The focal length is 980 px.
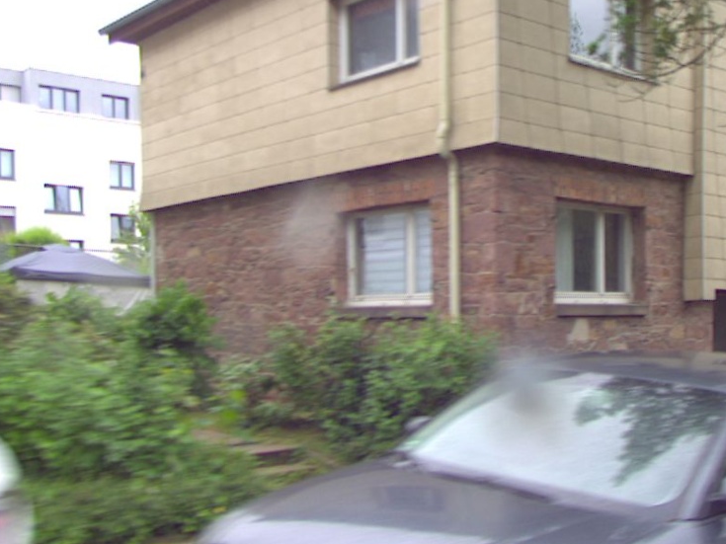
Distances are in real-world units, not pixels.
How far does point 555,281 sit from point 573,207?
3.22 feet

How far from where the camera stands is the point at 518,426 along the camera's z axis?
183 inches

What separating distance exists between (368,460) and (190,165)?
39.9ft

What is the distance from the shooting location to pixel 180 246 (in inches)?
634

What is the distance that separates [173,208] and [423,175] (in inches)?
237

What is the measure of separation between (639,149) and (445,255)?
2838 millimetres

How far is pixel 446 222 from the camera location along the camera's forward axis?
1128 centimetres

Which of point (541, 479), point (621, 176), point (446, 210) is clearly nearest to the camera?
point (541, 479)

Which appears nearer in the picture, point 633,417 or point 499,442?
point 499,442

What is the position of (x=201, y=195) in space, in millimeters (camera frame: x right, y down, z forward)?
(-2481, -1113, 15415)

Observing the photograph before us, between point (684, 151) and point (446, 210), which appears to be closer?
point (446, 210)

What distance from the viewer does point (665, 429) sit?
4812 mm

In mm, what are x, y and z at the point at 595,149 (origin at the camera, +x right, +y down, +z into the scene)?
(2709, -1364, 11485)

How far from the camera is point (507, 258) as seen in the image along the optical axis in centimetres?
1072

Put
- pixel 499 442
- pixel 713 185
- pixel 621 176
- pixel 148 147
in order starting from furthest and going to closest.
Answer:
pixel 148 147 > pixel 713 185 > pixel 621 176 > pixel 499 442

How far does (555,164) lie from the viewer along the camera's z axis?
11312 millimetres

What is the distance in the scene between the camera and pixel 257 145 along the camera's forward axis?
1410 centimetres

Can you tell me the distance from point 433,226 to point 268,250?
3361mm

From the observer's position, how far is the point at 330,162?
1271 cm

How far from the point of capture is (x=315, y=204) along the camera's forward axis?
43.3 feet

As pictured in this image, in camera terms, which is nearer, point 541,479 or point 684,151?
point 541,479

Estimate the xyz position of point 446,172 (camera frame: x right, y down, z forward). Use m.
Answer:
(0.96, -1.09, 11.30)

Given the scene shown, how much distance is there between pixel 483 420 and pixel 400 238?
25.9ft
